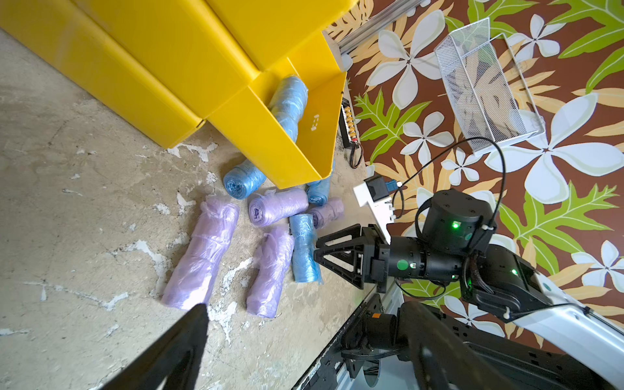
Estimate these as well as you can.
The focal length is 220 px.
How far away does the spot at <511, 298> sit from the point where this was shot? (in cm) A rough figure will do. 26
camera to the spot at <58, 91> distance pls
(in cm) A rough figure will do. 18
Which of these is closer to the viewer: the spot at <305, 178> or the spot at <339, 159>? spot at <305, 178>
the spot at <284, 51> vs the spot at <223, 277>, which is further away spot at <223, 277>
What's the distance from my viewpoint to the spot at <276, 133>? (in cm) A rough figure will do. 18
